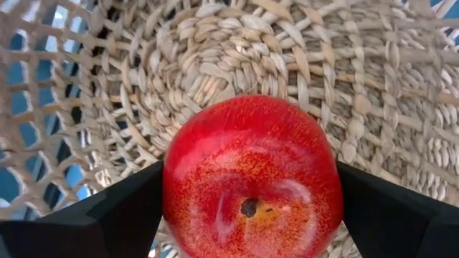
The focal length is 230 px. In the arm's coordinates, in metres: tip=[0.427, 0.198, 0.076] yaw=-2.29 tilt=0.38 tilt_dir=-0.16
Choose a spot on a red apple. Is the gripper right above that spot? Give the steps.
Red apple: pixel (250, 158)
Spot straight below the gripper: (252, 171)
Gap right in the image ≈ 0.004 m
Gap up in the image ≈ 0.011 m
Image right, in the arm's axes = (cos(yaw), sin(yaw)) = (cos(-2.29), sin(-2.29)) = (-0.659, -0.752)
Image up, in the arm's axes = (-sin(yaw), cos(yaw)) = (0.752, -0.659)
Move = gap right * image right + gap up * image up = 0.004 * (-0.659, -0.752) + 0.011 * (0.752, -0.659) = (0.006, -0.010) m
Target = tip + move = (0.427, 0.198) + (0.006, -0.010) = (0.433, 0.188) m
Length of the move = sqrt(0.006^2 + (-0.010)^2) = 0.012 m
Lined up (within 0.02 m)? 0.012 < 0.02, so yes
